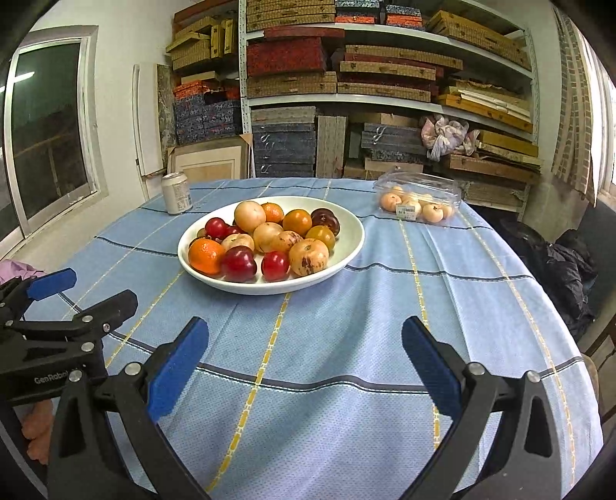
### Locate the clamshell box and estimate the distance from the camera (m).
(420, 196), 0.42 metres

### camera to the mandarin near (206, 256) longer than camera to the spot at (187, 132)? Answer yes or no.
no

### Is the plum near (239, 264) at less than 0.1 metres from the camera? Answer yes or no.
no

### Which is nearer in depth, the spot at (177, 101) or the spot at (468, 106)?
spot at (468, 106)

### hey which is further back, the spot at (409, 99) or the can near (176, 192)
spot at (409, 99)

